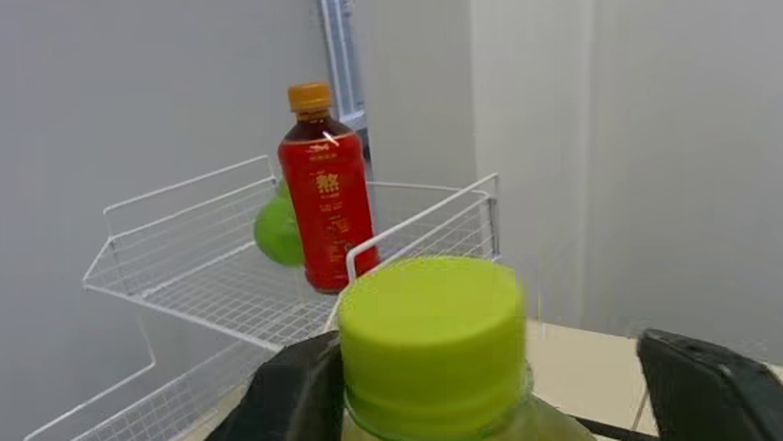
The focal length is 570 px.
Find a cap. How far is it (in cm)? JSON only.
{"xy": [433, 328], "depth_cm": 7.9}
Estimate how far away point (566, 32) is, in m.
0.812
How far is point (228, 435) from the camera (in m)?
0.068
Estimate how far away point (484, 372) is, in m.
0.082
